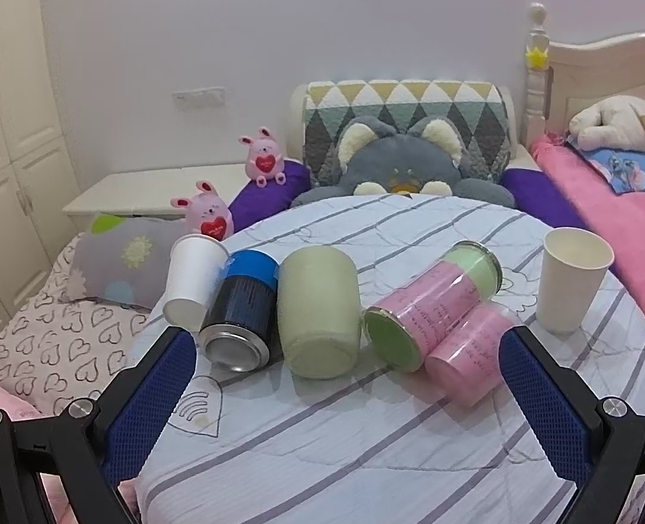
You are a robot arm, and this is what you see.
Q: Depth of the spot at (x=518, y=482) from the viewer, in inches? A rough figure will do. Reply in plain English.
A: The range from the camera to the spot at (x=518, y=482) is 8 inches.
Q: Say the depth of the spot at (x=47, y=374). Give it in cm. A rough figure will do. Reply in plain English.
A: The camera sees the spot at (x=47, y=374) at a depth of 81 centimetres.
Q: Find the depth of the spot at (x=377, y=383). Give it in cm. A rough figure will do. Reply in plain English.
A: The spot at (x=377, y=383) is at a depth of 30 centimetres.
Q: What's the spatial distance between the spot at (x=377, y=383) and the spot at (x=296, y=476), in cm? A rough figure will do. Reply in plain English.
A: In the real scene, the spot at (x=377, y=383) and the spot at (x=296, y=476) are separated by 10 centimetres, point to point.
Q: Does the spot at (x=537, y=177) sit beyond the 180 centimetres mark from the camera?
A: No
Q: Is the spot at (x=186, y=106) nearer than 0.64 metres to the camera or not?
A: No
